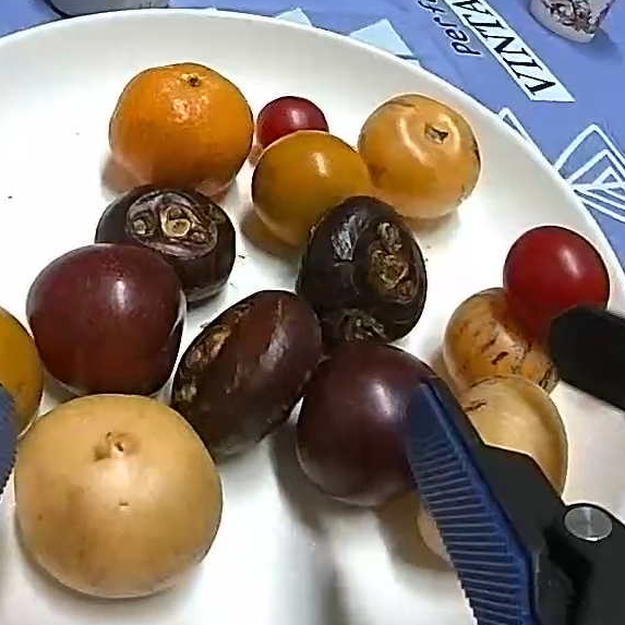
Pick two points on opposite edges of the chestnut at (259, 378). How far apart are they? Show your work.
Actual size ~ 2.8 cm
Edge pixels: (212, 321), (290, 415)
Size in pixels = sqrt((290 - 212)**2 + (415 - 321)**2) = 122 px
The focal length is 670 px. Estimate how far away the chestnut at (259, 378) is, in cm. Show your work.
Depth = focal length * actual size / size in pixels = 670 * 2.8 / 122 = 15.4 cm
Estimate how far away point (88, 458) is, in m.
0.122
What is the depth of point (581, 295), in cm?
15.4
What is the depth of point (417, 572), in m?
0.147
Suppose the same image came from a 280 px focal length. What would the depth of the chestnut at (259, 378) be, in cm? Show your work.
Depth = focal length * actual size / size in pixels = 280 * 2.8 / 122 = 6.4 cm
